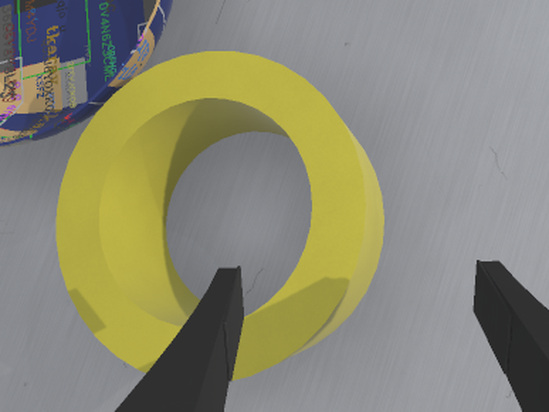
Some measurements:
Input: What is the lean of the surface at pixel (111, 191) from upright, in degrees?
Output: 0 degrees
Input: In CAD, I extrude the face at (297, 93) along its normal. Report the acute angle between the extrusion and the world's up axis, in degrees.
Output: 0 degrees
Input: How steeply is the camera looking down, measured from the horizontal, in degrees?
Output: 71 degrees
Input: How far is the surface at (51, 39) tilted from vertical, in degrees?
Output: 90 degrees
